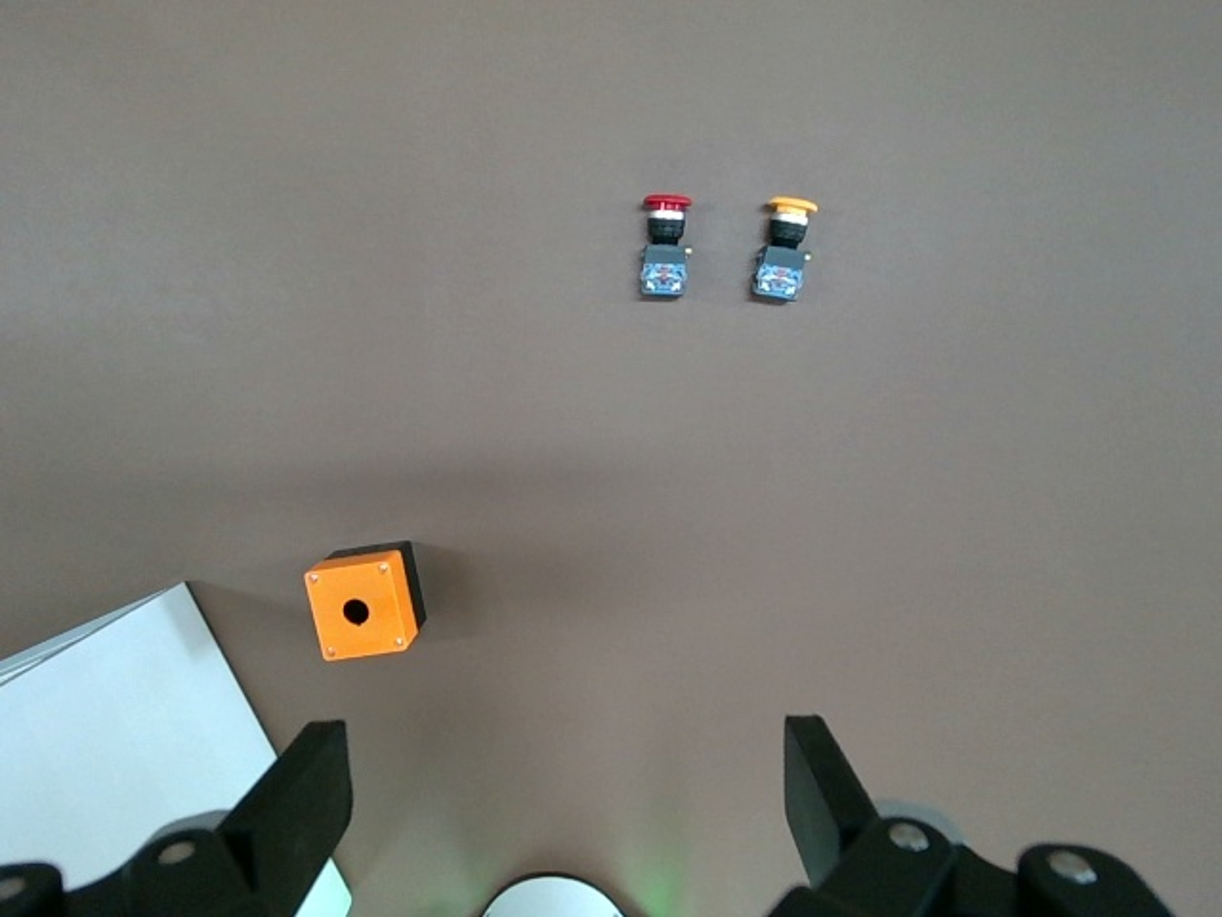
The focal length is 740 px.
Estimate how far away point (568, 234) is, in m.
0.608
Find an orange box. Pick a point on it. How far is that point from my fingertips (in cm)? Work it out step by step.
Where the fingertips would meet: pixel (566, 730), depth ≈ 16.4 cm
Orange box: pixel (363, 591), depth ≈ 59.8 cm
Forward = object depth - fingertip depth = 59.8 - 16.4 = 43.4 cm
Right of the fingertips ≈ -19.3 cm
Down from the fingertips ≈ 4.5 cm
Distance = √(forward² + right² + down²) = √(43.4² + (-19.3)² + 4.5²) = 47.7 cm
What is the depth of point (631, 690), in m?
0.680
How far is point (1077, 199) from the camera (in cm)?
59.8
